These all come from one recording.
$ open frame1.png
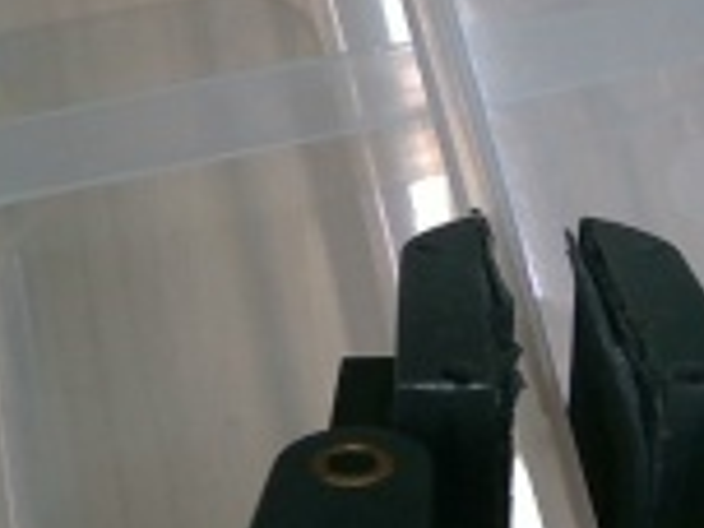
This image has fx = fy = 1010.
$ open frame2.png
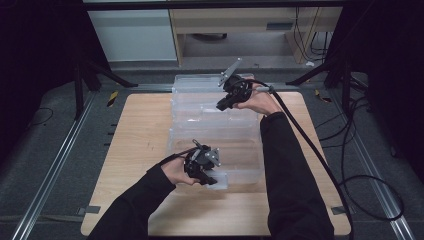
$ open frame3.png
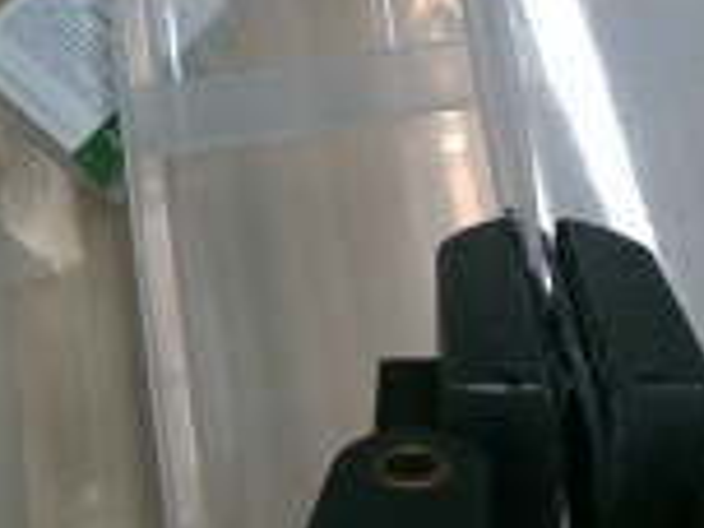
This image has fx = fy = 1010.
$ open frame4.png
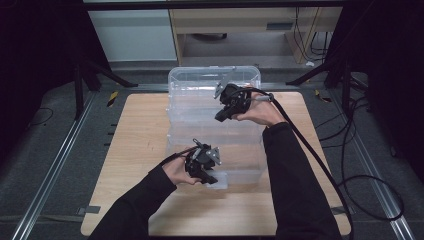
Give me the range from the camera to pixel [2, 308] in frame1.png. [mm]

Roughly 299 mm.

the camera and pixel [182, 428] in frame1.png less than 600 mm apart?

Yes.

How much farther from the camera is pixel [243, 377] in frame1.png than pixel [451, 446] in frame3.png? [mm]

218 mm.

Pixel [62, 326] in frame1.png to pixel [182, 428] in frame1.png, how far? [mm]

Roughly 46 mm.

